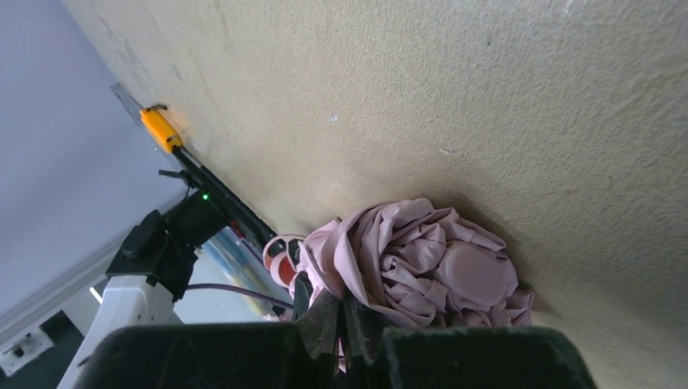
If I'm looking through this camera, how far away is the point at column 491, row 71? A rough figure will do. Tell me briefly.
Estimated at 7 centimeters.
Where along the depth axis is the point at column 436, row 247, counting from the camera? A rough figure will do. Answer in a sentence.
The camera is 11 centimeters from the point at column 436, row 247.
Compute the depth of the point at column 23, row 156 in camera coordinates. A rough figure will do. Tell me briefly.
54 centimeters, roughly.
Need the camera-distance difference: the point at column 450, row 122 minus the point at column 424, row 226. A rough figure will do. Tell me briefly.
Estimated -2 centimeters.
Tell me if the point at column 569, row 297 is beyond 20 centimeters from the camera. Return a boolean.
false
